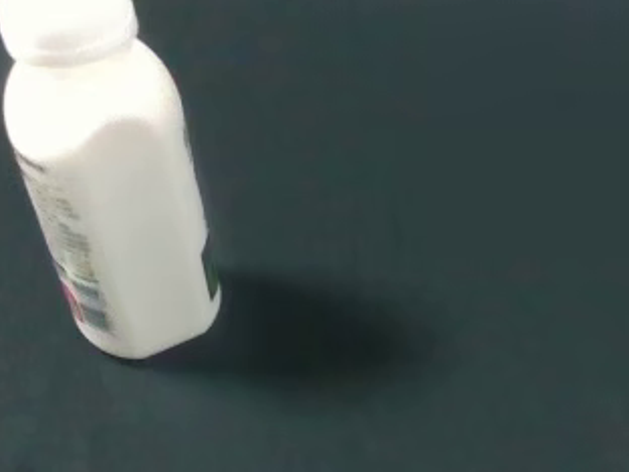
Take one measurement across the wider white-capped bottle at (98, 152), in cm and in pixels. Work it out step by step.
Real span ~ 5.6 cm
Opposite edges: (25, 178), (183, 122)
Span in the image = sqrt((183 - 25)**2 + (178 - 122)**2) = 168 px
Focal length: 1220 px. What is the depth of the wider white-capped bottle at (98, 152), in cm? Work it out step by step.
Depth = focal length * real span / span in the image = 1220 * 5.6 / 168 = 40.7 cm
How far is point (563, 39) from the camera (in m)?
0.63
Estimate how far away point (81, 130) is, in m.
0.40
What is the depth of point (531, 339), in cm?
49.1
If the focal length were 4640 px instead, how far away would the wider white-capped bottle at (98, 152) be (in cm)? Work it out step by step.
Depth = focal length * real span / span in the image = 4640 * 5.6 / 168 = 154.7 cm
